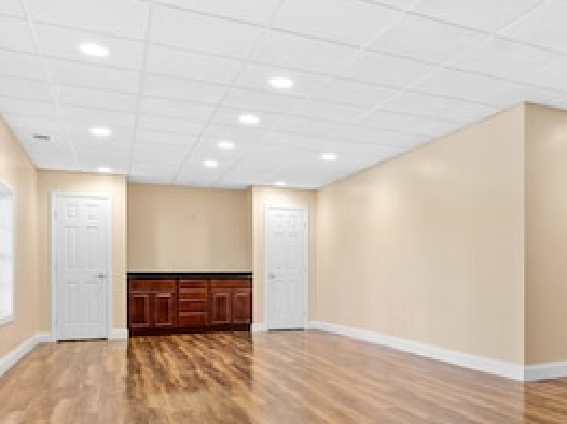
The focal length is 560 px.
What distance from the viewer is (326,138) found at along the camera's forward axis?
23.5 ft

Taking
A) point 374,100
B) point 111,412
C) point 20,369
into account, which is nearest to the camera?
point 111,412

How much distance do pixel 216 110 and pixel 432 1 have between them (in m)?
3.20

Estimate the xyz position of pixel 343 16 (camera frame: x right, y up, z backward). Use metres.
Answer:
(0.44, 1.25, -3.85)

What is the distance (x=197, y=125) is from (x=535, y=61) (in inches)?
156

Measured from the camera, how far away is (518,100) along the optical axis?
511cm

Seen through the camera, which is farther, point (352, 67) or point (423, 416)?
point (352, 67)

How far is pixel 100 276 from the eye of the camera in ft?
33.8

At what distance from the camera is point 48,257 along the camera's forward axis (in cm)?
1013

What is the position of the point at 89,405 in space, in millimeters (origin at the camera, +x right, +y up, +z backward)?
(-1420, -1541, -4852)

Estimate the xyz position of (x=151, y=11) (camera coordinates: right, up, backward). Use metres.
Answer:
(-0.73, 1.23, -4.11)

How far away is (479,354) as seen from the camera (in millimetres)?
5557

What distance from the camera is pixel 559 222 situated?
5.15 meters

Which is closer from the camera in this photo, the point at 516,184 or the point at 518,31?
the point at 518,31

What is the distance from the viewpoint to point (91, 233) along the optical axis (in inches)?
408

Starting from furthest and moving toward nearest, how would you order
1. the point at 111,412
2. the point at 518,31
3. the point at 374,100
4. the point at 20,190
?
the point at 20,190
the point at 374,100
the point at 111,412
the point at 518,31

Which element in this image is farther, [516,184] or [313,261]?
[313,261]

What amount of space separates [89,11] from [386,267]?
16.4ft

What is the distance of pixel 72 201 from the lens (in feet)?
34.0

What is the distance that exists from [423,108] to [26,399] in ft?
14.1

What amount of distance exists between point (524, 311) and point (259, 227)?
21.1ft

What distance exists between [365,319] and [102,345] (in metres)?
3.88

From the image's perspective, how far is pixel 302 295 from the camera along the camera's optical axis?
10887 millimetres
